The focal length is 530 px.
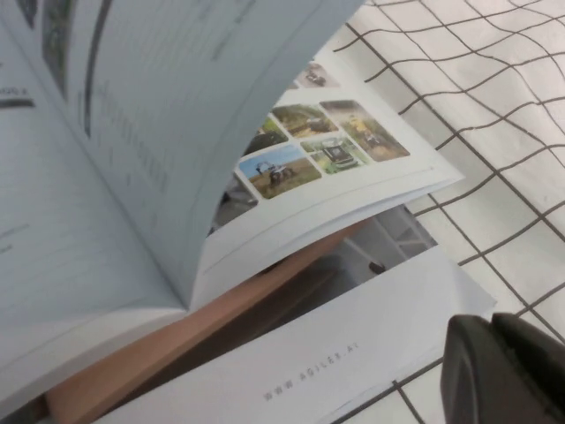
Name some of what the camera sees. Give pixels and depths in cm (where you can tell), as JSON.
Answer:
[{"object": "plain white booklet", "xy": [309, 370], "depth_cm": 26.4}, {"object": "salmon-coloured sheet", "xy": [177, 336], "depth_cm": 24.6}, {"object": "lifted page", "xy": [177, 105]}]

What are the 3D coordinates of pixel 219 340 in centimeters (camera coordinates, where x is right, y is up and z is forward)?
(-3.0, -6.0, 26.2)

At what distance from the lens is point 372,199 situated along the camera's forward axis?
317 millimetres

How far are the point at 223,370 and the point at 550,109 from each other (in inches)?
13.93

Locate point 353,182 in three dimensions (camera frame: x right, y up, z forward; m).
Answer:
(0.045, 0.022, 0.322)

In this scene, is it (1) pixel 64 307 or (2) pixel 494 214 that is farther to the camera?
(2) pixel 494 214

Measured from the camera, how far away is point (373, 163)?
1.136 feet

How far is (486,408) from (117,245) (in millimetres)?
223

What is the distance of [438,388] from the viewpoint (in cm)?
27.6

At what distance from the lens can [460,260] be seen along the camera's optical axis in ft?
1.092

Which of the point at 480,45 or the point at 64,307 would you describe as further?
the point at 480,45

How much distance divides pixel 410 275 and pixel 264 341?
0.324 ft

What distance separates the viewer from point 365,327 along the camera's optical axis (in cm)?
28.5

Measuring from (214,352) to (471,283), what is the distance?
162mm

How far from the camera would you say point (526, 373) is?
0.086 m

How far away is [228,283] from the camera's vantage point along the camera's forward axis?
0.872ft

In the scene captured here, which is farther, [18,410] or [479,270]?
[479,270]

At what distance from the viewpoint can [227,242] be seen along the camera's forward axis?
0.277m
